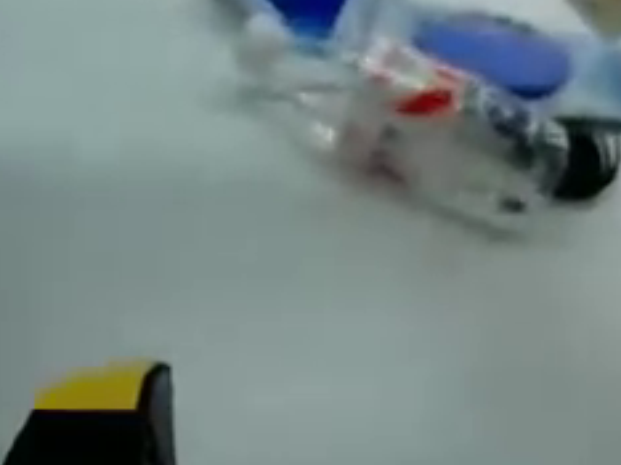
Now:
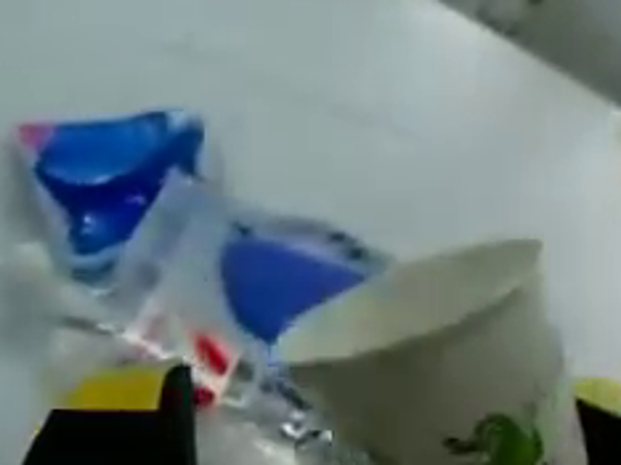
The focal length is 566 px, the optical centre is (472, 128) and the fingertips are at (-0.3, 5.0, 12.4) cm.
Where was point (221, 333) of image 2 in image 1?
[445, 67]
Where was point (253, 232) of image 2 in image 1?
[431, 22]
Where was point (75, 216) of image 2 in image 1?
[284, 13]
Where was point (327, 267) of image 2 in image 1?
[505, 39]
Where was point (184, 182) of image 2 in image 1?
out of view
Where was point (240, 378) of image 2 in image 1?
[469, 100]
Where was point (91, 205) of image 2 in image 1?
[292, 9]
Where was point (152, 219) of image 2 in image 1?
[349, 10]
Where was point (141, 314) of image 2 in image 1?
[373, 51]
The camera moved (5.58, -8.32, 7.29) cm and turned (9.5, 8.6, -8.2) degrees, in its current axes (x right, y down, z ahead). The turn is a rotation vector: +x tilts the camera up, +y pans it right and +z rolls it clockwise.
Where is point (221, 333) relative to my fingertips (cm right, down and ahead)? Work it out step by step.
In image 1: (445, 67)
Lens distortion: too large to triangulate
Depth ≈ 26.0 cm
Right of the camera ≈ -13.1 cm
Down from the camera ≈ 10.7 cm
From the fingertips = (right, down, depth) - fingertips = (-13.1, 10.7, 26.0) - (-0.3, 5.0, 12.4) = (-12.8, 5.7, 13.6) cm
Would the fingertips close on that exact spot? no
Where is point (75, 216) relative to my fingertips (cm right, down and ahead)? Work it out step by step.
In image 1: (284, 13)
Lens distortion: too large to triangulate
Depth ≈ 25.1 cm
Right of the camera ≈ -21.8 cm
Down from the camera ≈ 4.8 cm
From the fingertips = (right, down, depth) - fingertips = (-21.8, 4.8, 25.1) - (-0.3, 5.0, 12.4) = (-21.5, -0.2, 12.7) cm
Would the fingertips close on that exact spot? no
